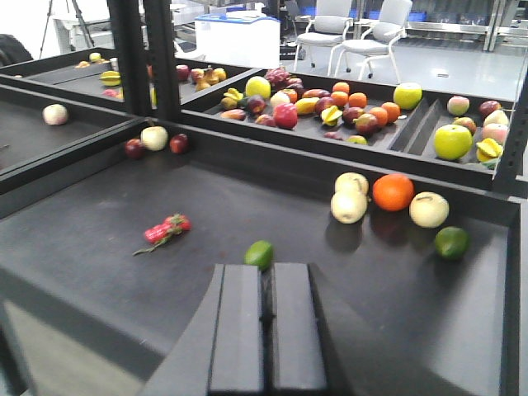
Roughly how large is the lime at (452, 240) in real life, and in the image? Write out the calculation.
True size ≈ 7.0 cm
Edge pixels: (452, 226), (452, 259)
Size in the image = 259 − 226 = 33 px
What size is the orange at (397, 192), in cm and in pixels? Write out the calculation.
True size ≈ 9.4 cm
Edge pixels: (372, 192), (413, 192)
Size in the image = 413 − 372 = 41 px
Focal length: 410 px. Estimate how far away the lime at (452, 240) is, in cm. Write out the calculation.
Depth = focal length × true size / size in the image = 410 × 7.0 / 33 = 87.0 cm
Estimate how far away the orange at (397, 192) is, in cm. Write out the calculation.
Depth = focal length × true size / size in the image = 410 × 9.4 / 41 = 94.0 cm
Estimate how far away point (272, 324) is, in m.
0.095
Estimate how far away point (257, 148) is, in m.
1.212
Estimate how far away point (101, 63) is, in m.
2.343
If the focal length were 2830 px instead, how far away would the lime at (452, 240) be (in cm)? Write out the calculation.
Depth = focal length × true size / size in the image = 2830 × 7.0 / 33 = 600.3 cm
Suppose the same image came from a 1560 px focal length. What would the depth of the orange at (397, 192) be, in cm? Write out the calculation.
Depth = focal length × true size / size in the image = 1560 × 9.4 / 41 = 357.7 cm
